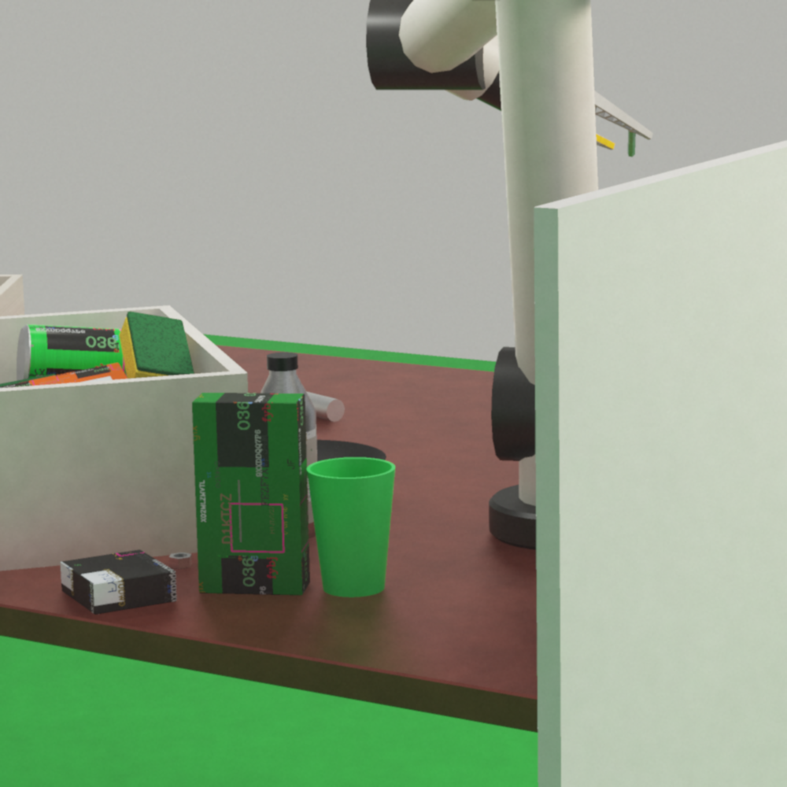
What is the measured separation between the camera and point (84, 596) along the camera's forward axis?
2.108 m

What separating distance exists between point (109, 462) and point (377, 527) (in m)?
0.285

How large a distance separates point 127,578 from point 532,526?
1.307ft

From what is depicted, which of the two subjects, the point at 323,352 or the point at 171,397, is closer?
the point at 171,397

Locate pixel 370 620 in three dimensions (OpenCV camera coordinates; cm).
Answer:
(-2.0, 19.5, 205.9)

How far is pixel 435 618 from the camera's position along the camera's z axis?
206.2cm

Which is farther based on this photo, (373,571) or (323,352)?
(323,352)

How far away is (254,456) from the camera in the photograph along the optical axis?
2.114m

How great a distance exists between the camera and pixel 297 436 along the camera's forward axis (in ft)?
6.907

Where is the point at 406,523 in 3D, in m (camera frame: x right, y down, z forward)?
(0.013, 0.129, 2.369)

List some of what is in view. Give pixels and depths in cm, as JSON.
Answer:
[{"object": "sponge", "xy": [154, 346], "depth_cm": 239.9}]

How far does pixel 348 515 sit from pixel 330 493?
25mm

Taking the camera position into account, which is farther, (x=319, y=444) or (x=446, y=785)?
(x=446, y=785)

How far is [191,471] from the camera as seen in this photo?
7.428ft

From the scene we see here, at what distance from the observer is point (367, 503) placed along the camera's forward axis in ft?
6.901

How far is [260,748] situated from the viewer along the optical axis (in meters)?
4.064

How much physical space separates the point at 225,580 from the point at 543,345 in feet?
1.598

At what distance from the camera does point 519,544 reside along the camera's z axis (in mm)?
2272
